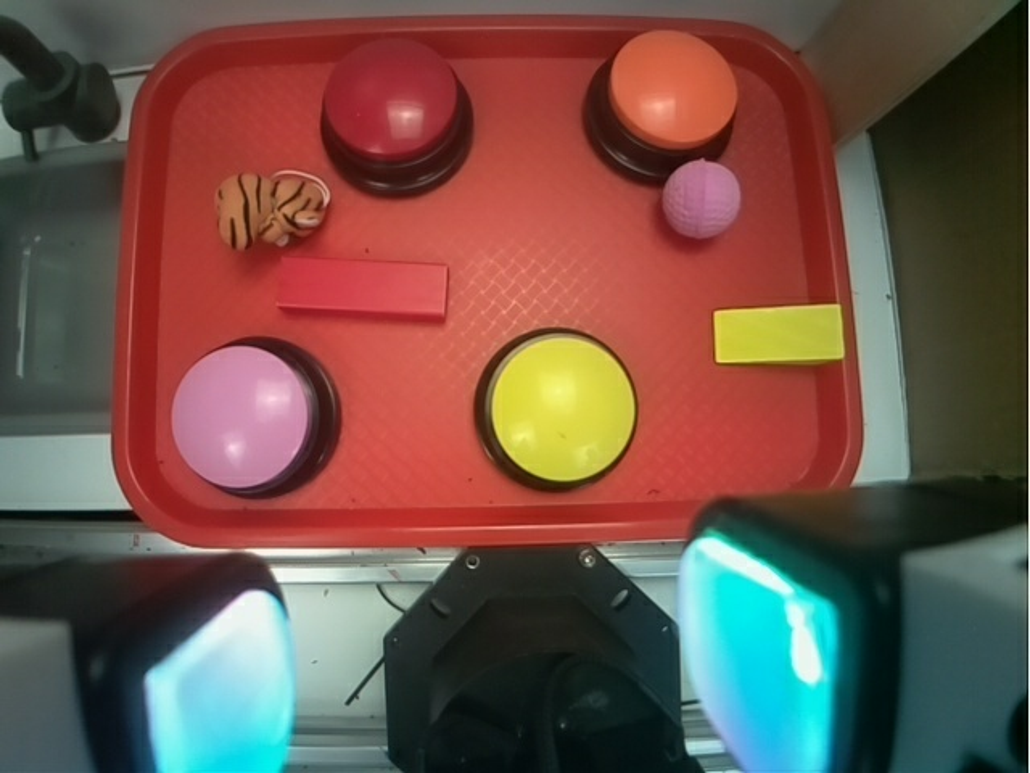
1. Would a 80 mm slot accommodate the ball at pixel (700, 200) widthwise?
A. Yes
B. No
A
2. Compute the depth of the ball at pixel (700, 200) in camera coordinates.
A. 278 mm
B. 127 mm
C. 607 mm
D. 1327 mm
A
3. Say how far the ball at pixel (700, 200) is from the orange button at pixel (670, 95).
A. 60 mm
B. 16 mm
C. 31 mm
A
